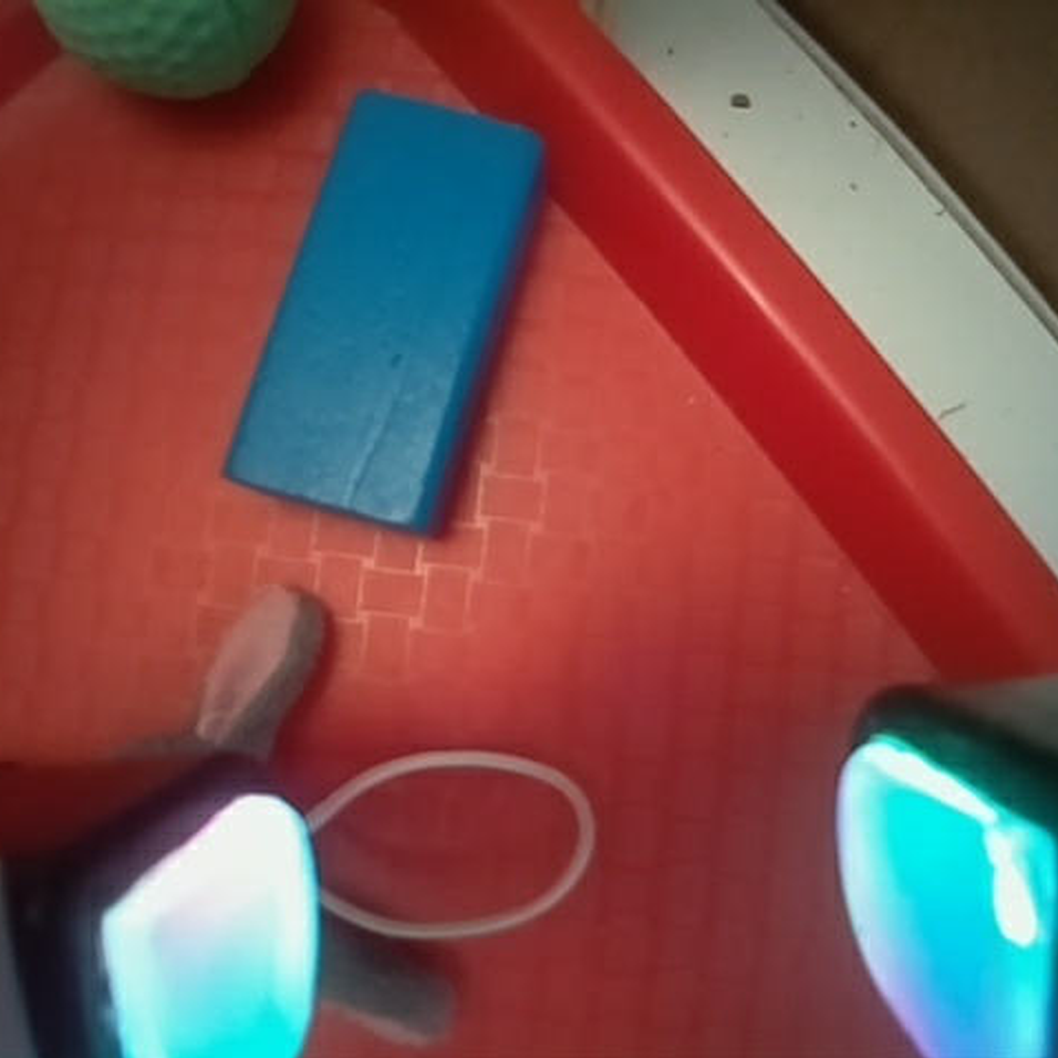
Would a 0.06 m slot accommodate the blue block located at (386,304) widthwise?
yep

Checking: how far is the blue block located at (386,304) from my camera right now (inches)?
approximately 4.0 in

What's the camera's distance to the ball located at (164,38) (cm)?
approximately 9.1 cm

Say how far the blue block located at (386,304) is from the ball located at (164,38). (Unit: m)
approximately 0.046 m

